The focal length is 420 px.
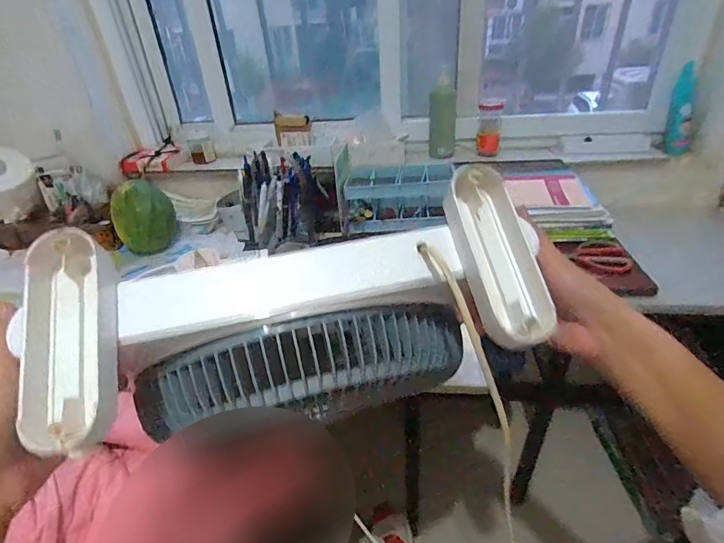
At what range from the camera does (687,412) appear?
310 mm

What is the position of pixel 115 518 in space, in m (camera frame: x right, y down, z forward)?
(-0.335, 0.336, 0.571)

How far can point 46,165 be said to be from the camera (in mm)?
1172

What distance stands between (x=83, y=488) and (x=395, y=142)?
90.4 cm

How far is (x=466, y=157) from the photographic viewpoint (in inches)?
44.68

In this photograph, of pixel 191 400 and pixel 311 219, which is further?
pixel 311 219

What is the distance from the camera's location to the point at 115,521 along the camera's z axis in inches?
22.43

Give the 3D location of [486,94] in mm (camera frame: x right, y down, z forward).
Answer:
(432, -615, 1455)

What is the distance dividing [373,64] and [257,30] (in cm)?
40.8

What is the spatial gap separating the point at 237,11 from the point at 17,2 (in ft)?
1.737

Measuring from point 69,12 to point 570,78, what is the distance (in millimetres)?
1385

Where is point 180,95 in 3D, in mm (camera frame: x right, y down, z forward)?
(-549, -532, 1268)

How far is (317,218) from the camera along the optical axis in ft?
3.267

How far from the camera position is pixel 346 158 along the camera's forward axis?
102.8cm

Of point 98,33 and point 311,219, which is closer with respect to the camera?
point 311,219

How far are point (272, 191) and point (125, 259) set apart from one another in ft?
1.459

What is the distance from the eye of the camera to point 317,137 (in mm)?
1193

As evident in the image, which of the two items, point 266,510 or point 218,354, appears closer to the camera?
point 218,354

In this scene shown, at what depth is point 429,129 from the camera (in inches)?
43.87

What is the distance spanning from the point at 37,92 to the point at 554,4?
1483 millimetres

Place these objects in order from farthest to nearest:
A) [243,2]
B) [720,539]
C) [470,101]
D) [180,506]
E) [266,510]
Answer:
1. [243,2]
2. [470,101]
3. [266,510]
4. [180,506]
5. [720,539]

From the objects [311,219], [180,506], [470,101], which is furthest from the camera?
[470,101]

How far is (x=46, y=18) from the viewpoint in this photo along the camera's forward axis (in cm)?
104.3
